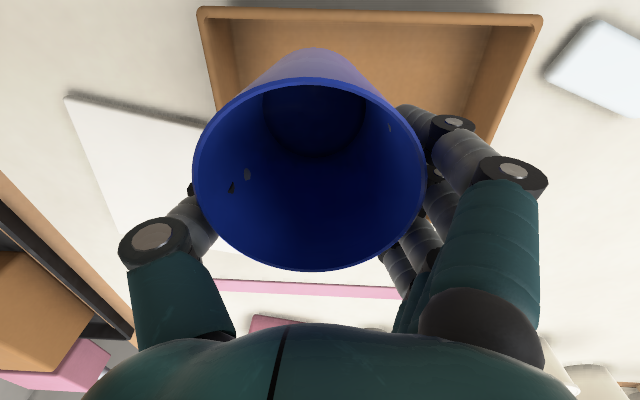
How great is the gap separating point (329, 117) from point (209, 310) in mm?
142

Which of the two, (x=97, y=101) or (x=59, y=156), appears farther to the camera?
(x=59, y=156)

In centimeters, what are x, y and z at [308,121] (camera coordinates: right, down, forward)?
(-0.8, -5.5, 18.1)

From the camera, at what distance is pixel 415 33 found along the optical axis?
0.266 metres

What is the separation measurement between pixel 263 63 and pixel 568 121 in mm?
380

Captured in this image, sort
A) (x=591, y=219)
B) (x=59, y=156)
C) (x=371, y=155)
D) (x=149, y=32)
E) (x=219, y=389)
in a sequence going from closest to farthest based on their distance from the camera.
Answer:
(x=219, y=389) < (x=371, y=155) < (x=149, y=32) < (x=59, y=156) < (x=591, y=219)

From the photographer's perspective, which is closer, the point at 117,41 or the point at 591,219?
the point at 117,41

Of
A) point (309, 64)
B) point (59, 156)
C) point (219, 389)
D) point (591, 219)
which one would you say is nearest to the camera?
point (219, 389)

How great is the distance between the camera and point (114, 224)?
0.489m

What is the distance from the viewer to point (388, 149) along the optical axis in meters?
0.130

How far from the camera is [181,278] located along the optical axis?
0.268 feet

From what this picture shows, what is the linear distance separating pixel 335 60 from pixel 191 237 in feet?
0.316

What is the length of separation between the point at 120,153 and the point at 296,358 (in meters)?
0.444

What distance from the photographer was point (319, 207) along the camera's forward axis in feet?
0.502

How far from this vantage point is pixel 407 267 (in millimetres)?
131

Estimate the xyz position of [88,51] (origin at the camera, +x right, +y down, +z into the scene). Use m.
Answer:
(-0.265, -0.170, 0.297)

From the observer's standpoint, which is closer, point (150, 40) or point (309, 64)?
point (309, 64)

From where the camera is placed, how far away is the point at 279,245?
12.6 cm

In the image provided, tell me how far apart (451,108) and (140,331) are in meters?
0.347

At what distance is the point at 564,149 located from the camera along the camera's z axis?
1.152 ft

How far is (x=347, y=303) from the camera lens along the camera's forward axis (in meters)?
0.646

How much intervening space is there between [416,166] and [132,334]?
41.03 inches

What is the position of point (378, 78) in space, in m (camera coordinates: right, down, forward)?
(0.066, -0.137, 0.292)
